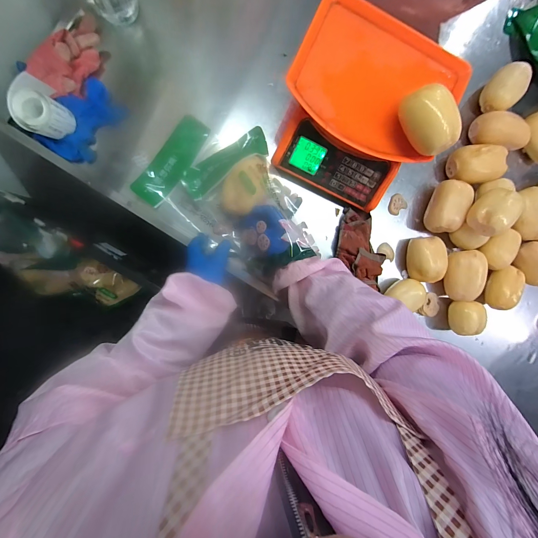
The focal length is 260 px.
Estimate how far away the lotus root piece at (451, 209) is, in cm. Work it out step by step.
Endpoints: (460, 180), (436, 233)
Physical size: about 12.3 cm
Size in the image = sqrt((460 - 436)^2 + (233 - 180)^2) = 58 px
Distance = focal length * physical size / size in the image = 260 * 12.3 / 58 = 55.1 cm
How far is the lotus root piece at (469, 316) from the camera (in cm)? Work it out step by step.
Endpoints: (447, 319), (487, 319)
Physical size: about 9.1 cm
Size in the image = 487 - 447 = 40 px
Distance = focal length * physical size / size in the image = 260 * 9.1 / 40 = 59.1 cm
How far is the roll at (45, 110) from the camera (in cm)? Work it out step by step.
Endpoints: (8, 89), (74, 131)
Physical size: about 14.2 cm
Size in the image = sqrt((74 - 8)^2 + (131 - 89)^2) = 78 px
Distance = focal length * physical size / size in the image = 260 * 14.2 / 78 = 47.3 cm
